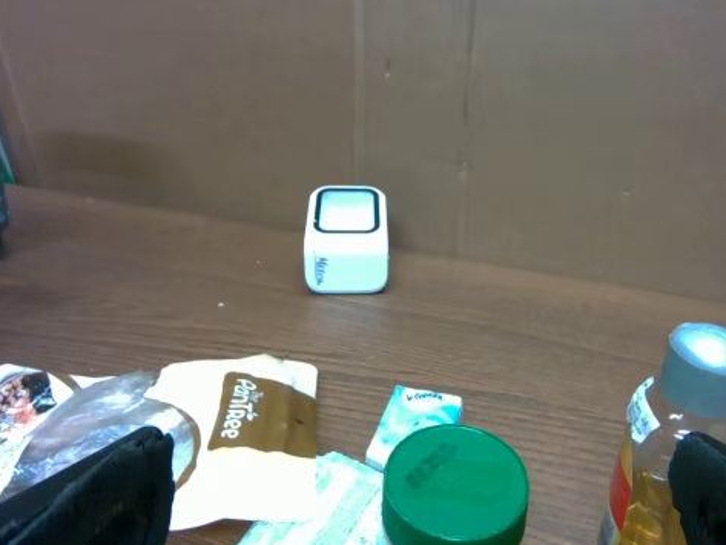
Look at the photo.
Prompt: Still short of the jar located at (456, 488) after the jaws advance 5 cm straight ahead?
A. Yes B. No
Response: A

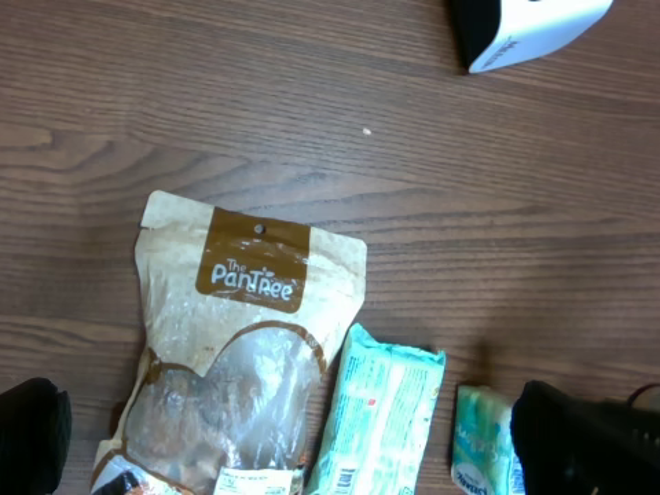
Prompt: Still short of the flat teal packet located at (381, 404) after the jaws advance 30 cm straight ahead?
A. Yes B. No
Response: B

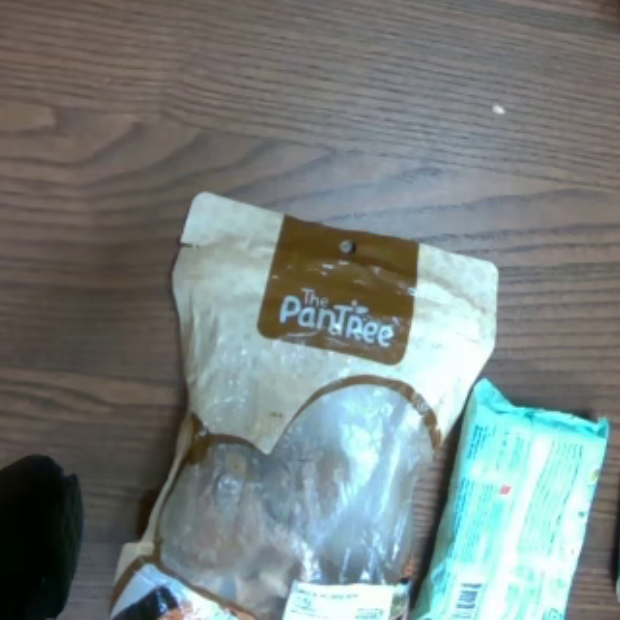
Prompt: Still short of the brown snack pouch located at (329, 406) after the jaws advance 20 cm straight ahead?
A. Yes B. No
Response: B

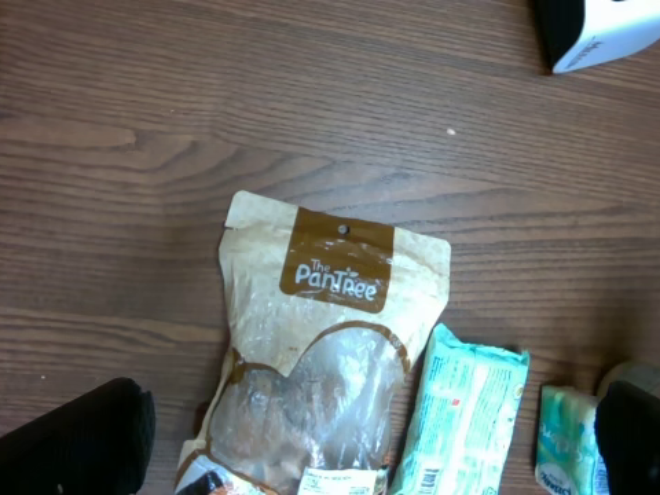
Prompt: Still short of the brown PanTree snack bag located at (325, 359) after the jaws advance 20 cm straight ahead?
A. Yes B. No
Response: B

